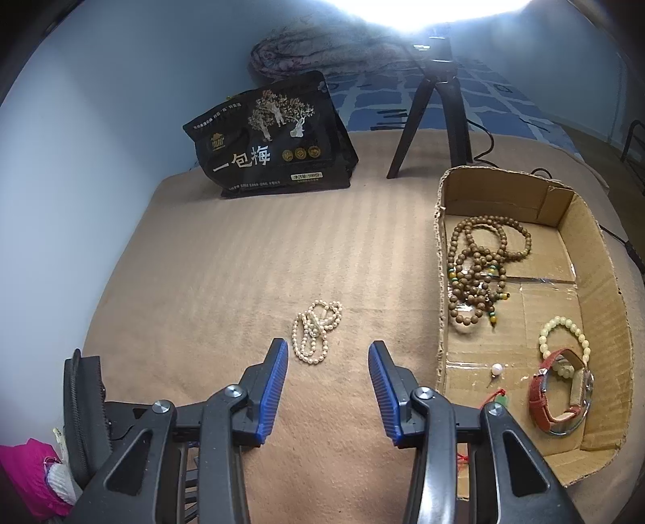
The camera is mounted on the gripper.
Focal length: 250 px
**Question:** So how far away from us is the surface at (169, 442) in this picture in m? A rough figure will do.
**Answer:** Roughly 0.05 meters.

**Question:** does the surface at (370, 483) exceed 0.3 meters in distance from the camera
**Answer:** No.

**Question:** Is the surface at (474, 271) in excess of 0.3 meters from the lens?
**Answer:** No.

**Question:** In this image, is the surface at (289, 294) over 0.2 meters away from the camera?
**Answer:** Yes.

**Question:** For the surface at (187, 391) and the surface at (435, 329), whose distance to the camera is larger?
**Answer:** The surface at (187, 391).

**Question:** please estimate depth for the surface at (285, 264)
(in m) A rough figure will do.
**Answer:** Roughly 0.28 meters.

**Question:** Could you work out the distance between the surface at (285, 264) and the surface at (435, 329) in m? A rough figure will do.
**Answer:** Roughly 0.17 meters.

